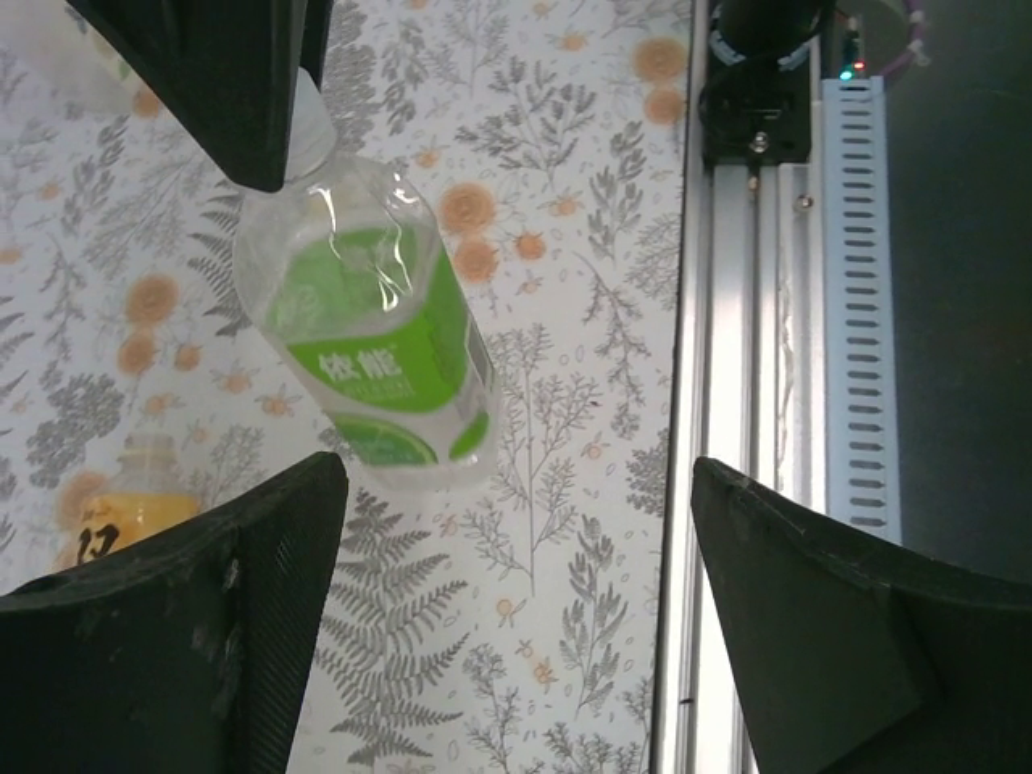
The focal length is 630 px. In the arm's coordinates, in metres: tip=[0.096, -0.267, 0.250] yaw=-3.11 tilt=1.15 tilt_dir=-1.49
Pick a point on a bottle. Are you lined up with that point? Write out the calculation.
Bottle: pixel (345, 281)
Where the gripper would land if lowered straight down: (569, 530)
Error right in the image ≈ -0.050 m
Error up in the image ≈ 0.057 m
Image right, in the arm's axes = (cos(yaw), sin(yaw)) = (cos(-3.11), sin(-3.11)) = (-1.000, -0.032)
Image up, in the arm's axes = (-sin(yaw), cos(yaw)) = (0.032, -1.000)
Move = error right × image right + error up × image up = -0.050 × (-1.000, -0.032) + 0.057 × (0.032, -1.000) = (0.052, -0.055) m
Goal = tip + move = (0.096, -0.267) + (0.052, -0.055) = (0.148, -0.322) m
Length of the move = √(0.052² + (-0.055)²) = 0.076 m
Lined up (within 0.02 m)? 0.076 ≥ 0.02, so no
